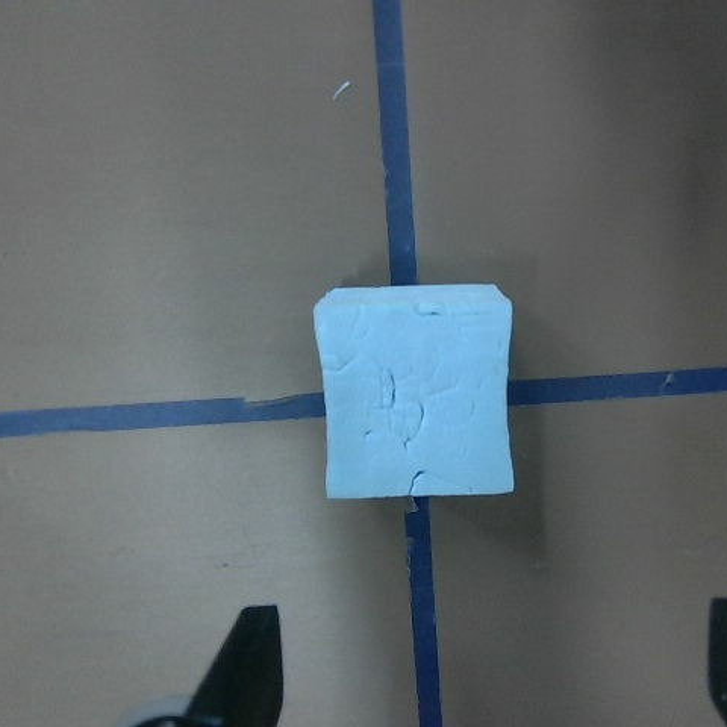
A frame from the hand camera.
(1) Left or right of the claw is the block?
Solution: left
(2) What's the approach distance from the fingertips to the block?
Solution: 5.3 cm
